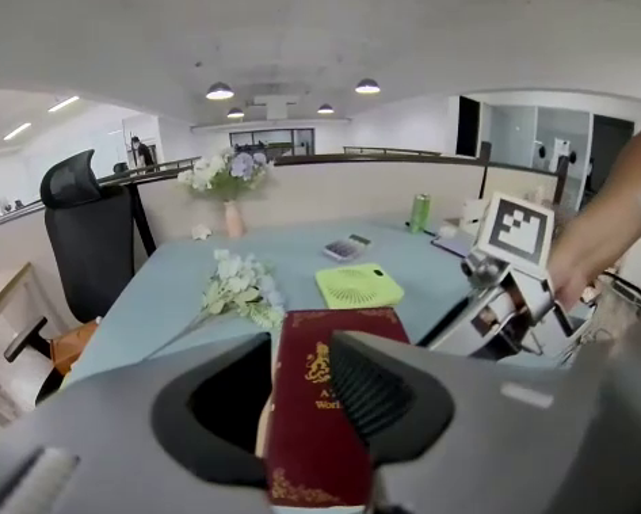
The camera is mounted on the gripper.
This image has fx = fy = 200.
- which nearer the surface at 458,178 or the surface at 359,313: The surface at 359,313
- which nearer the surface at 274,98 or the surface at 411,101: The surface at 411,101
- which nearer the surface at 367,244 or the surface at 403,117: The surface at 367,244
